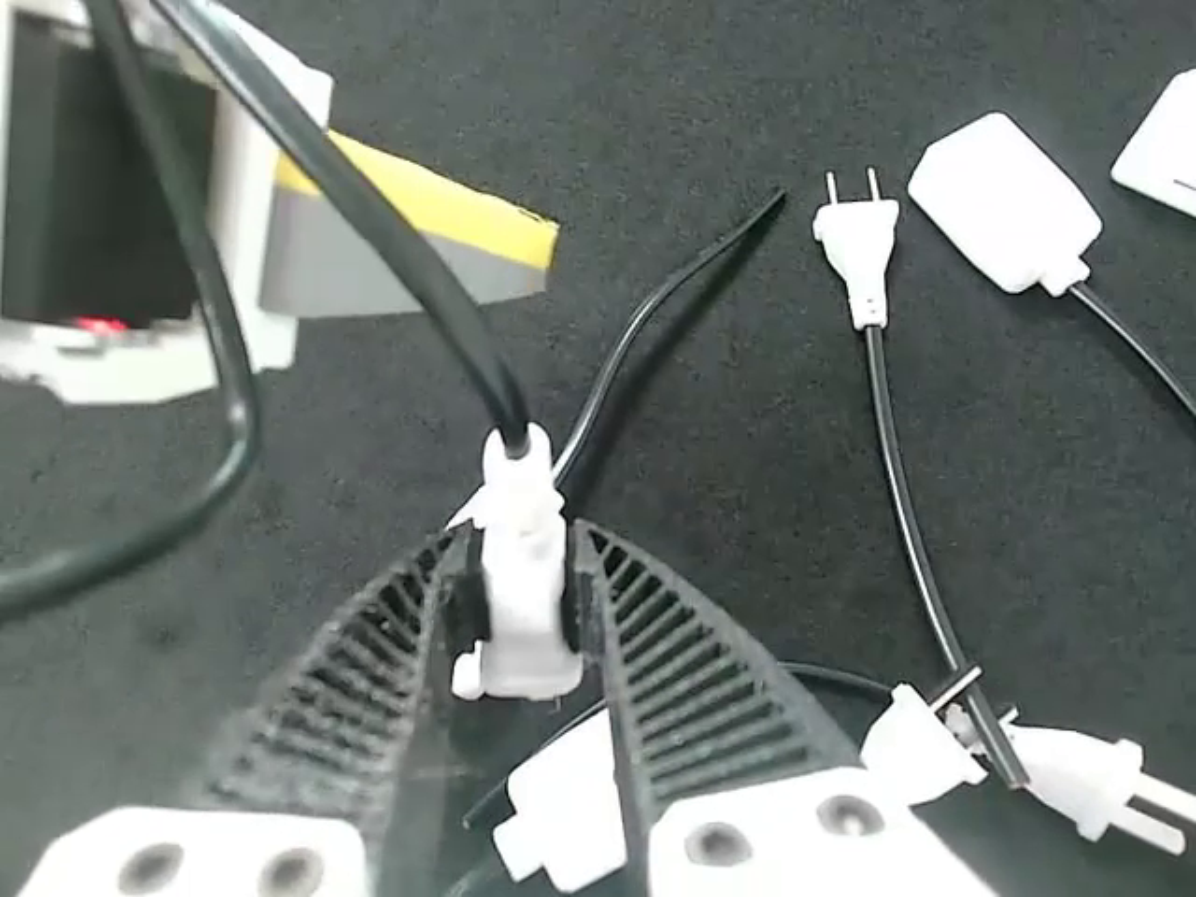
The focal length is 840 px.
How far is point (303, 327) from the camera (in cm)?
26.3
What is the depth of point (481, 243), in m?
0.146
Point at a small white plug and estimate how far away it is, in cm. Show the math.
Pixel: (856, 232)
Endpoints: (822, 244), (891, 252)
Apparent size = √((891 - 822)² + (252 - 244)²) = 69 px
Real size ≈ 2.1 cm
Depth = focal length × real size / apparent size = 840 × 2.1 / 69 = 25.6 cm
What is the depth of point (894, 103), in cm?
29.1
